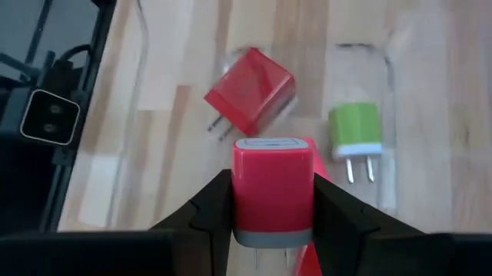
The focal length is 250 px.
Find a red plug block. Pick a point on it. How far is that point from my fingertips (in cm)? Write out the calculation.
Where the fingertips would meet: at (271, 181), depth: about 10.9 cm
Red plug block: at (251, 93), depth: about 18.0 cm
Forward = object depth - fingertip depth = 18.0 - 10.9 = 7.1 cm
Right of the fingertips: about -0.7 cm
Down from the fingertips: about -5.2 cm
Distance = sqrt(forward^2 + right^2 + down^2) = sqrt(7.1^2 + (-0.7)^2 + (-5.2)^2) = 8.8 cm
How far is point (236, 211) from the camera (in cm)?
8.1
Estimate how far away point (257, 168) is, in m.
0.08
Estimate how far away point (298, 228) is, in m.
0.08
